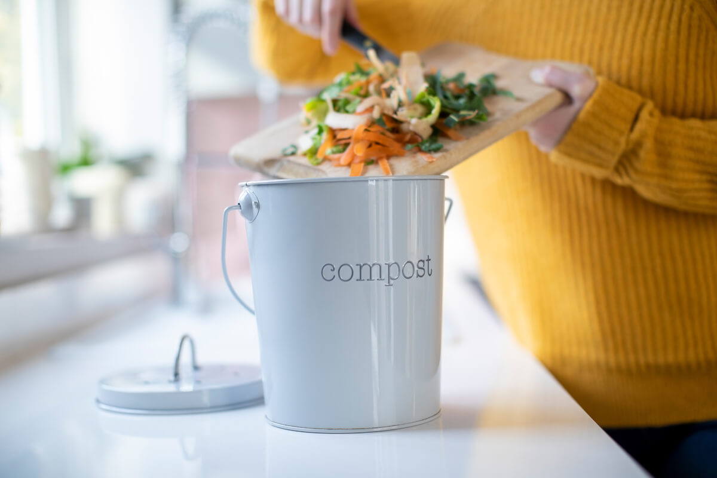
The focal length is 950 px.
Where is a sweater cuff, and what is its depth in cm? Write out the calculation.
Position in the image: (599, 130)
Opposite edges: (575, 168), (627, 89)
Apparent size = sqrt((627 - 575)^2 + (168 - 89)^2) = 95 px
Real size: about 10.1 cm
Distance from the camera = focal length * real size / apparent size = 950 * 10.1 / 95 = 101.0 cm
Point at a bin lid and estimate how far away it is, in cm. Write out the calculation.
Position in the image: (181, 388)
Opposite edges: (97, 392), (260, 383)
Apparent size = sqrt((260 - 97)^2 + (392 - 383)^2) = 163 px
Real size: about 15.6 cm
Distance from the camera = focal length * real size / apparent size = 950 * 15.6 / 163 = 90.9 cm
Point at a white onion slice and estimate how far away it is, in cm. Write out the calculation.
Position in the image: (345, 119)
Opposite edges: (324, 120), (372, 117)
Apparent size = sqrt((372 - 324)^2 + (120 - 117)^2) = 48 px
Real size: about 4.4 cm
Distance from the camera = focal length * real size / apparent size = 950 * 4.4 / 48 = 87.1 cm
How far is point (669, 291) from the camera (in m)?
1.114
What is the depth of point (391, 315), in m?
0.794
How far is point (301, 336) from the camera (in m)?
0.795
